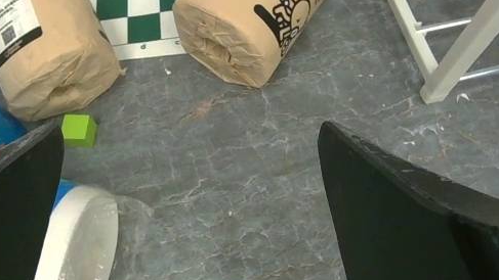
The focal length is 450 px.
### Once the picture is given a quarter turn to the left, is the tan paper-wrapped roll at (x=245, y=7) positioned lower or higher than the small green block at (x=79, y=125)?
higher

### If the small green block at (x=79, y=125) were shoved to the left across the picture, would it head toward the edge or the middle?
the edge

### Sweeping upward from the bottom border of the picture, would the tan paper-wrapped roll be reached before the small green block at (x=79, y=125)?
no

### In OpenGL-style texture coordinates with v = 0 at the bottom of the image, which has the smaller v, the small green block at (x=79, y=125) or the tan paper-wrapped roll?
the small green block

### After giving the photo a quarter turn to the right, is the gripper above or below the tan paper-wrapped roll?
above

